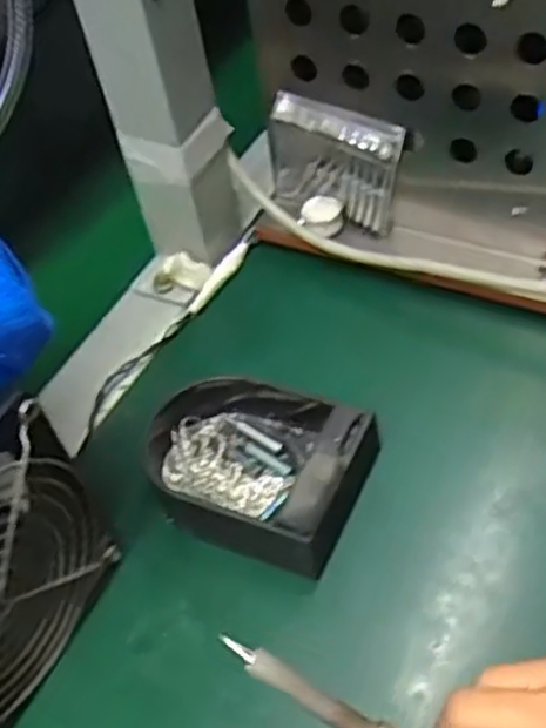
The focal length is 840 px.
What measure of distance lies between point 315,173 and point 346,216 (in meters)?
0.032

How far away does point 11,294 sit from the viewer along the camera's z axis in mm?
292

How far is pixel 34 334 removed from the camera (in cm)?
30.4

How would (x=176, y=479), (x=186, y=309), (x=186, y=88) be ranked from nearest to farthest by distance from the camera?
(x=176, y=479) → (x=186, y=88) → (x=186, y=309)

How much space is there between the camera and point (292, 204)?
51.1cm

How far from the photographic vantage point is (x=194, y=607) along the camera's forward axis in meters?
0.366

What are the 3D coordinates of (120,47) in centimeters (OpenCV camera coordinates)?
(-7.2, -15.1, 41.5)

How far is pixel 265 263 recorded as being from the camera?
1.690 ft

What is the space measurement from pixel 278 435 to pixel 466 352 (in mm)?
131

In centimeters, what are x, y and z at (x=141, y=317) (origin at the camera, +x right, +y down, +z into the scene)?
(-7.5, -2.6, 48.6)

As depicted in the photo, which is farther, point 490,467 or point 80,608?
point 490,467

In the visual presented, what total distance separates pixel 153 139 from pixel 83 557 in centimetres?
22.0

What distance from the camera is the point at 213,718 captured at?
1.089 ft

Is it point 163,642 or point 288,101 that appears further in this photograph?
point 288,101

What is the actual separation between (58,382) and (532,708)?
0.926 feet

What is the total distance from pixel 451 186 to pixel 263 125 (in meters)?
0.115

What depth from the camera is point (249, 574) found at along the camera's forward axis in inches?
14.59

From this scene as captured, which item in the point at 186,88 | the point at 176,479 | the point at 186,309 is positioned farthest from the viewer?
the point at 186,309

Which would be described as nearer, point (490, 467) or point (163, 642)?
point (163, 642)

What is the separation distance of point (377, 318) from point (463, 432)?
0.332 ft

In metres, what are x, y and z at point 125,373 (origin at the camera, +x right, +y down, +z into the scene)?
(-0.080, 0.006, 0.461)

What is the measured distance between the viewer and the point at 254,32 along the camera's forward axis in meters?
0.453

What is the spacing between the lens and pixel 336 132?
45.7cm
